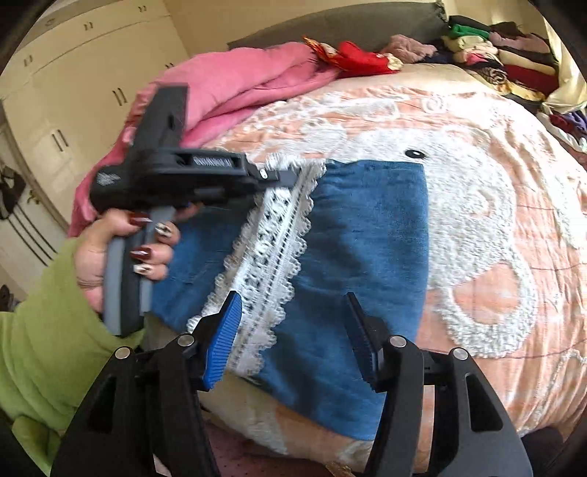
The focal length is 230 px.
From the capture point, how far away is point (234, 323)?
0.11 meters

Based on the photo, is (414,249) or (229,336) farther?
(414,249)

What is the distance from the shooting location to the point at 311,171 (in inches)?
8.30

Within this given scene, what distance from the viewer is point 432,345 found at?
11.6 centimetres

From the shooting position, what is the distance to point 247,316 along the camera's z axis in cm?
16.9

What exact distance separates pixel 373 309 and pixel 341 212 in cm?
8.3

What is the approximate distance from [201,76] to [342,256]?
0.63 m

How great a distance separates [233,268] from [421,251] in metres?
0.16

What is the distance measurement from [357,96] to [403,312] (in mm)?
579

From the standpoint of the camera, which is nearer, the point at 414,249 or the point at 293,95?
the point at 414,249

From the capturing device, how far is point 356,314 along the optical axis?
97 millimetres

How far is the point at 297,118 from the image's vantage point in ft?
1.56

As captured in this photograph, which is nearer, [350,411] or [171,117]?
[350,411]

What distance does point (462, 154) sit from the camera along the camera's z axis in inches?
8.81

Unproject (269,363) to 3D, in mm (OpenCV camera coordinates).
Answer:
(-16, 87, 145)

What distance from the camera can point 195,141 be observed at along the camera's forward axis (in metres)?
0.62

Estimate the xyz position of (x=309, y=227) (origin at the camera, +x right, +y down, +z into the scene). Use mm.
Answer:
(15, -12, 190)

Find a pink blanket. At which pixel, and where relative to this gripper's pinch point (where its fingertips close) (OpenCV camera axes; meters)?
[235,88], offset (-0.171, -0.502, 0.428)
